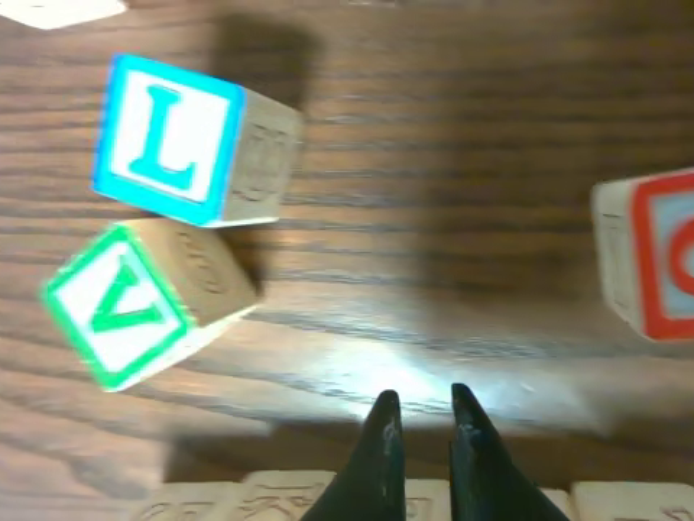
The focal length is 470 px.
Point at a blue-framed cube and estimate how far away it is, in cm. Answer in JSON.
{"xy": [197, 151], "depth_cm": 9.6}
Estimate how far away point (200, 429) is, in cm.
13.9
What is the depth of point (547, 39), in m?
0.110
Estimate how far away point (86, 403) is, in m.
0.145
